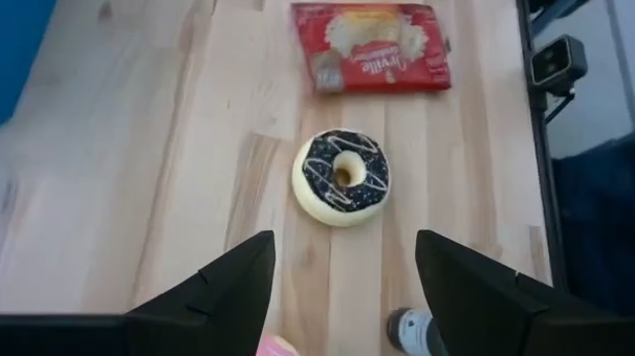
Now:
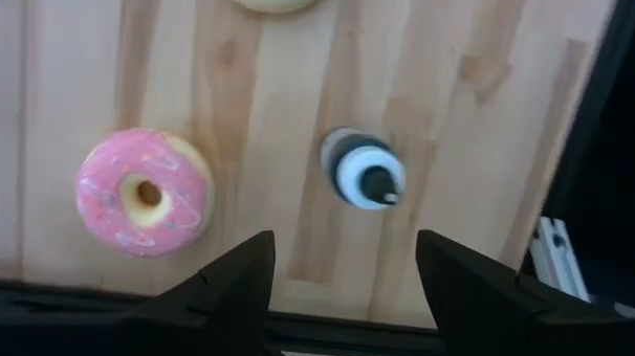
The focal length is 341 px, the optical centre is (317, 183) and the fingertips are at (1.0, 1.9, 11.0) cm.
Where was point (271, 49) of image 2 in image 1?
[340, 255]
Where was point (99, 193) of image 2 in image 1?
out of view
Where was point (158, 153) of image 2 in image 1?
[270, 353]
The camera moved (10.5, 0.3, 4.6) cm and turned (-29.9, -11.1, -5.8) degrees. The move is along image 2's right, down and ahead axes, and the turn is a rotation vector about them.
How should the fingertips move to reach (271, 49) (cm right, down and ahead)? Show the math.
Same point in image 1: (340, 255)
Lens distortion: small
With the camera's turn undone = (340, 255) rotated by (29.9, 11.1, 5.8) degrees = (413, 77)
Disparity in x = 413 − 271 = 142 px
Pixels from centre = 413 − 317 = 96 px
Depth = (focal length × move right − pixels from centre × move ahead) / disparity = (341 × 10.5 − 96 × 4.6) / 142 = (3580.5 − 441.6) / 142 = 3138.9 / 142 = 22.1 cm
Right of the camera = (x − centre x) × depth / focal length = (271 − 317) × 22.1 / 341 = -3.0 cm
Down from the camera = (y − centre y) × depth / focal length = (49 − 183) × 22.1 / 341 = -8.7 cm
From the fingertips = (right, down, depth) − fingertips = (-3.0, -8.7, 22.1) − (1.0, 1.9, 11.0) = (-4.0, -10.6, 11.1) cm
Between the fingers? no
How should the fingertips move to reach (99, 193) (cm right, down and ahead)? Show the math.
Same point in image 1: out of view, so can't triangulate
Depth ≈ 20.3 cm
Right of the camera ≈ -13.2 cm
Down from the camera ≈ 0.6 cm
From the fingertips = (right, down, depth) − fingertips = (-13.2, 0.6, 20.3) − (1.0, 1.9, 11.0) = (-14.2, -1.3, 9.3) cm
Between the fingers? no
